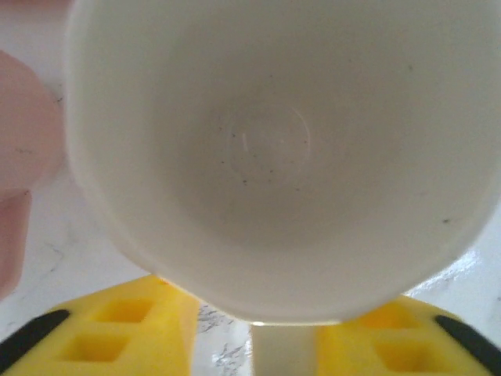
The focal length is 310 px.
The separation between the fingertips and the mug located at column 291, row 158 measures 3 in.
